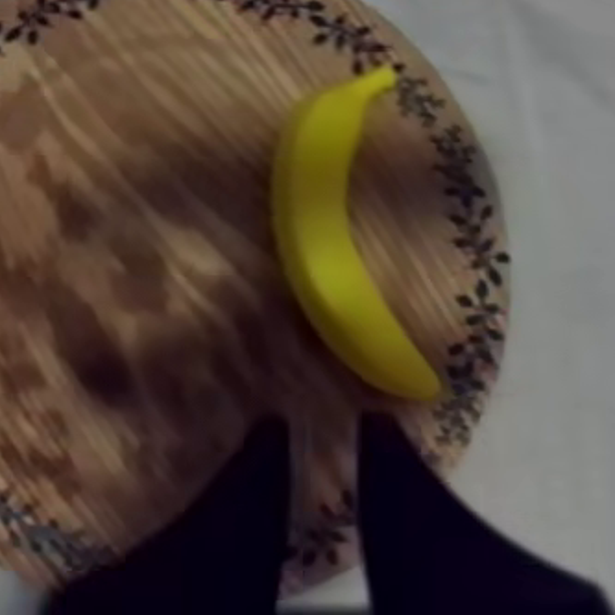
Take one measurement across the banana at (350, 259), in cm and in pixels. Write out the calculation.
Actual span ≈ 12.5 cm
Edge pixels: (325, 88), (368, 381)
Span in pixels = √((368 − 325)² + (381 − 88)²) = 296 px
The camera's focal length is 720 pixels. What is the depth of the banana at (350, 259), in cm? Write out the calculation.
Depth = focal length × actual span / span in pixels = 720 × 12.5 / 296 = 30.4 cm
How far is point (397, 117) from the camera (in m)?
0.324
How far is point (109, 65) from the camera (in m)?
0.304
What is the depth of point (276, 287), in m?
0.310
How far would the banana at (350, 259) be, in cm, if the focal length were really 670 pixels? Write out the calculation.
Depth = focal length × actual span / span in pixels = 670 × 12.5 / 296 = 28.3 cm
